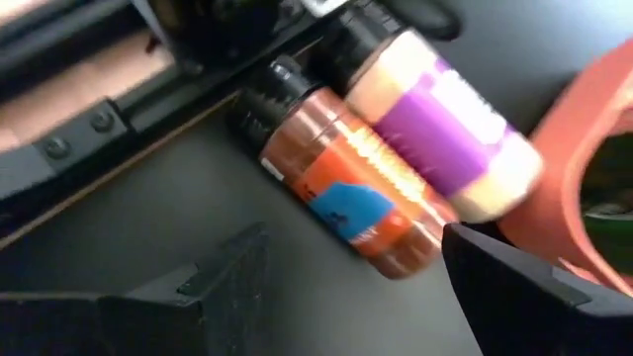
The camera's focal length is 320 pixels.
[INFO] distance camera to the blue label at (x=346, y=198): 141 millimetres
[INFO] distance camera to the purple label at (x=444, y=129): 146 millimetres
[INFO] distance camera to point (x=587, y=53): 209 millimetres
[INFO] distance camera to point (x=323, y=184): 143 millimetres
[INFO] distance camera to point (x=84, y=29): 152 millimetres
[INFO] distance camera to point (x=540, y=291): 61 millimetres
